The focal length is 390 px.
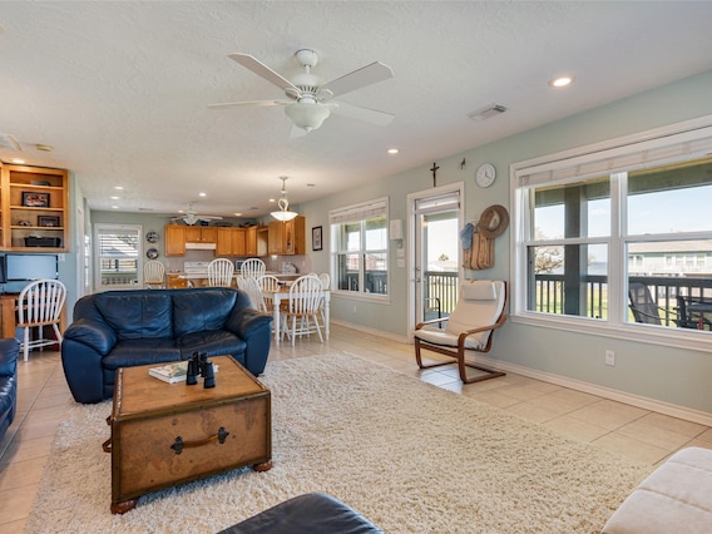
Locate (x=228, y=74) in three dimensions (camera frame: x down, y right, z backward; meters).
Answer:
(-1.34, -0.88, -2.74)

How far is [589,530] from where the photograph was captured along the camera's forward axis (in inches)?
64.6

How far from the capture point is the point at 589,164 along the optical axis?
134 inches

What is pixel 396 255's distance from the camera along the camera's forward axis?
5.76 meters

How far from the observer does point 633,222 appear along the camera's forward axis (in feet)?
10.6

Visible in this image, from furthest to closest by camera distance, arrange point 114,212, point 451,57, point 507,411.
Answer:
point 114,212 > point 507,411 > point 451,57

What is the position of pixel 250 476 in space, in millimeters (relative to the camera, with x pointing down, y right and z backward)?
(1125, -565, -2103)

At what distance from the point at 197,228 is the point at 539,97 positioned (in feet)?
30.4

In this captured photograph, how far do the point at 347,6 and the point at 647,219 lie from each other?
2.87m

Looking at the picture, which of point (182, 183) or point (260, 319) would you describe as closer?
point (260, 319)

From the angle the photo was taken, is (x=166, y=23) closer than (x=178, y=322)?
Yes

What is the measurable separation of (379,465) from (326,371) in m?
1.91

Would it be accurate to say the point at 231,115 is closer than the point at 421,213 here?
Yes

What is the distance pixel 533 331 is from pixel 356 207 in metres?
3.74

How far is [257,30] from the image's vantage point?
222 centimetres

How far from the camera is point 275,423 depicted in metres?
2.77

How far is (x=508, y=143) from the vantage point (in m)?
4.10

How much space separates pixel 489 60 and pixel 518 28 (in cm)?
36

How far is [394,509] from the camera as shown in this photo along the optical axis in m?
1.80

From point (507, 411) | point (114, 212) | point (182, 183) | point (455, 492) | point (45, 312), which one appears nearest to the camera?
point (455, 492)

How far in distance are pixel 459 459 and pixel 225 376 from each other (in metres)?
1.49

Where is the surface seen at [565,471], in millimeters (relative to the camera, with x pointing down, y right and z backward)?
(1118, 1146, -2095)

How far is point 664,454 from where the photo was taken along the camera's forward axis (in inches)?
91.0
